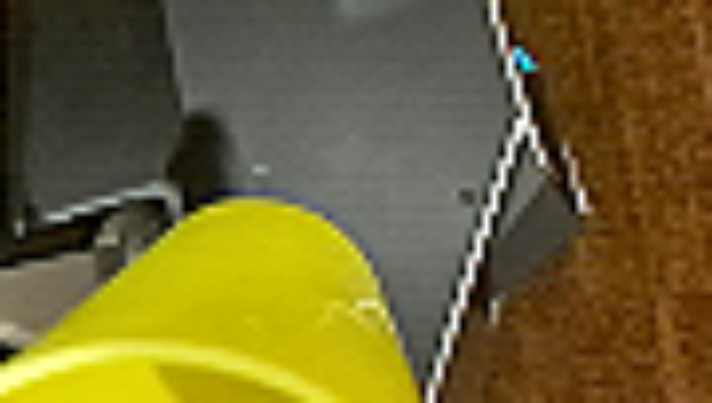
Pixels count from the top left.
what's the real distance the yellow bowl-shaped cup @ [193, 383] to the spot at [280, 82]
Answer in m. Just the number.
0.354
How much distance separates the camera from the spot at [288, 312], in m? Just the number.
0.123
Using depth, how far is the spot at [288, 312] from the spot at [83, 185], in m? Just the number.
0.490
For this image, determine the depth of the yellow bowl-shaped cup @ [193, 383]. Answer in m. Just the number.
0.150
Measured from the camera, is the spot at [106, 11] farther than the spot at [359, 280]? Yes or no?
yes
